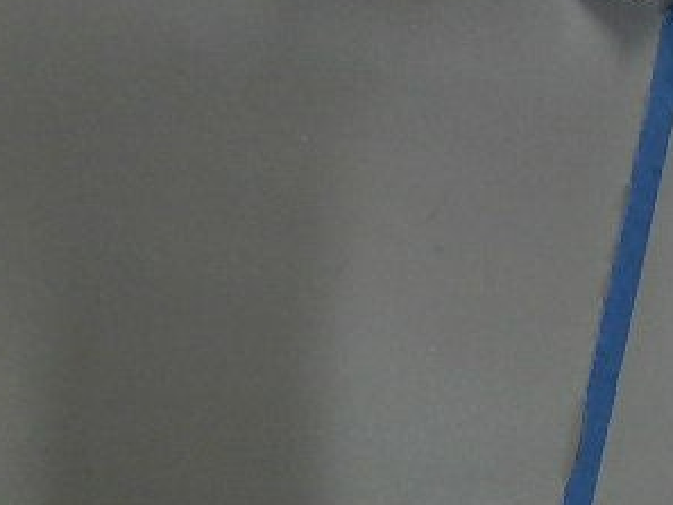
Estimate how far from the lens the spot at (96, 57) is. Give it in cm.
35.2 cm

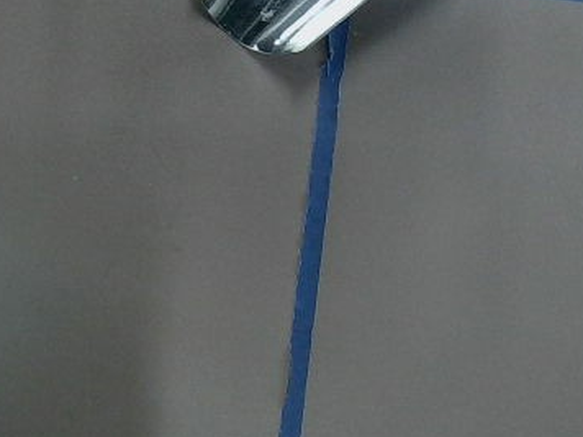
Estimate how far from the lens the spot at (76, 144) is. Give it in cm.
34.8 cm

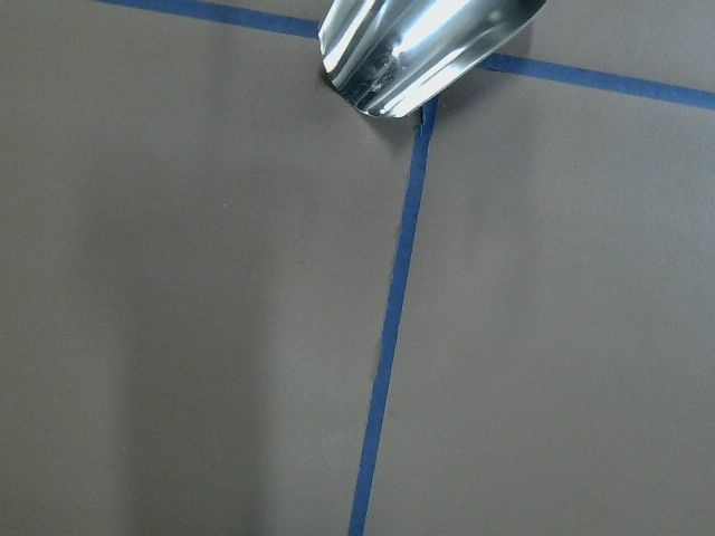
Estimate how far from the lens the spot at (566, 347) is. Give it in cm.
33.5 cm

